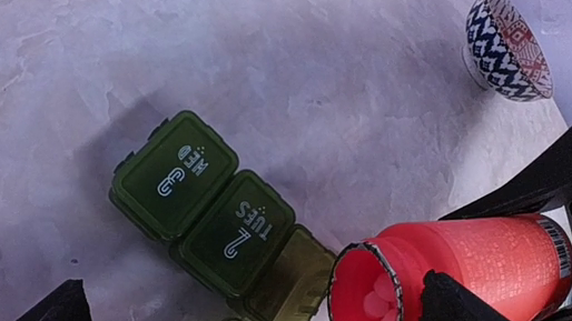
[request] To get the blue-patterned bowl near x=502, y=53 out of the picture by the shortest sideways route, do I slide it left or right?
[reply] Right
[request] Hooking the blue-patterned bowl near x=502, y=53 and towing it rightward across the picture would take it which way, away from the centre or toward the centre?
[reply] Away from the centre
